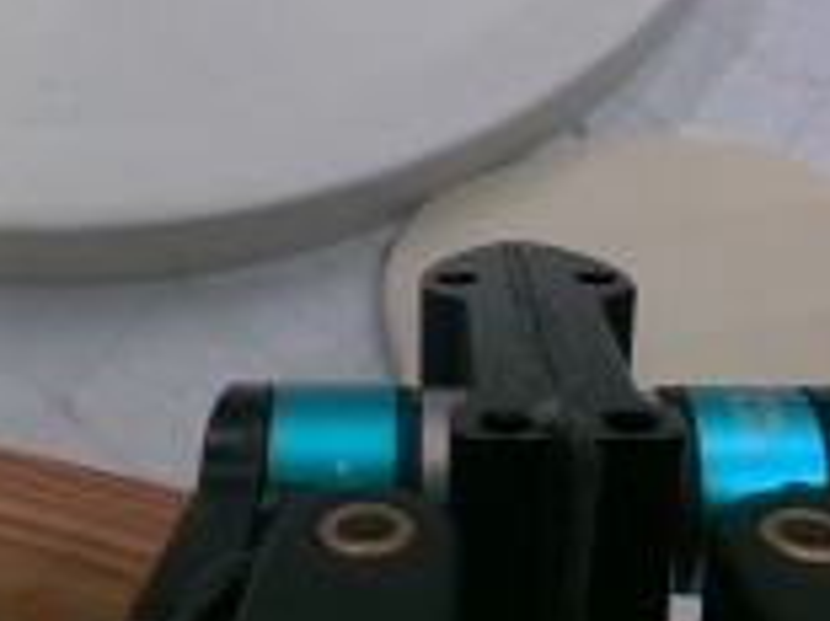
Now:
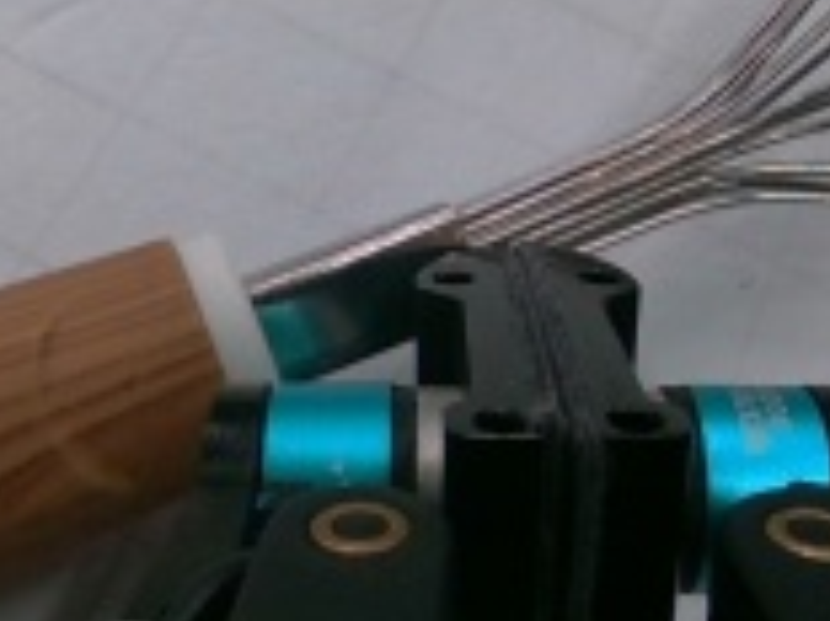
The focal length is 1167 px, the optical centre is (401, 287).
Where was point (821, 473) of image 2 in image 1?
on the gripper
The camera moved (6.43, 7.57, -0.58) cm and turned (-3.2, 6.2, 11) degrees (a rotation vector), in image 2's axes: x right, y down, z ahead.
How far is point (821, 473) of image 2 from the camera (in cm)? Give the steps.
Match in image 1: it moves with the camera, so can't triangulate
Estimated depth ≈ 7.3 cm
